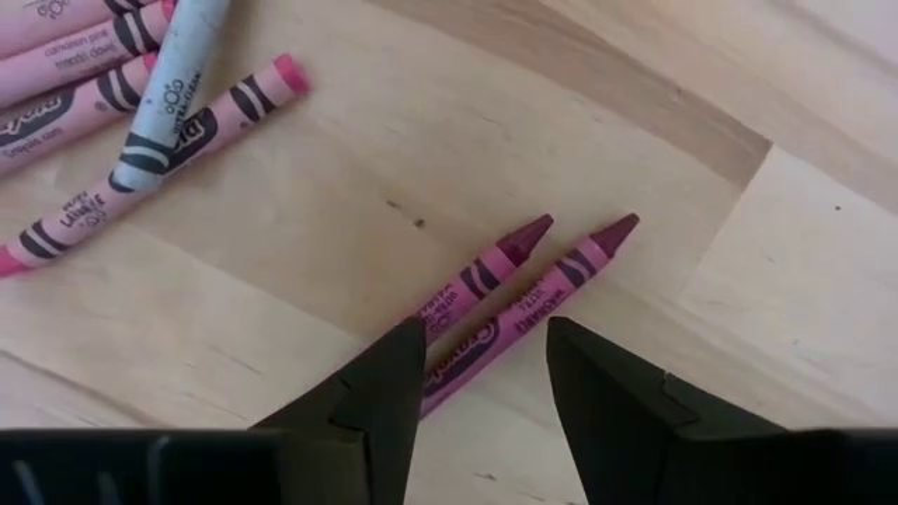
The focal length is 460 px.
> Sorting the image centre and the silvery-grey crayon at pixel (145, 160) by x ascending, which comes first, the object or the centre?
the object
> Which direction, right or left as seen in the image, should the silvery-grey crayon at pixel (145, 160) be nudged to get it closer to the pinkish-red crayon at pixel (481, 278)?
right
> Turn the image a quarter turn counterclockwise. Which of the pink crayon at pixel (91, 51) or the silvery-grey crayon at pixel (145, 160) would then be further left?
the pink crayon
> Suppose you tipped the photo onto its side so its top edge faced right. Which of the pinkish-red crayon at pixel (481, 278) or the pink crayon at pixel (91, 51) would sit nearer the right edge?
the pink crayon
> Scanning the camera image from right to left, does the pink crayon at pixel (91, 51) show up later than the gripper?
yes
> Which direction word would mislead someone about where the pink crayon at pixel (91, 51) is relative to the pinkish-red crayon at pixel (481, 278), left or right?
right
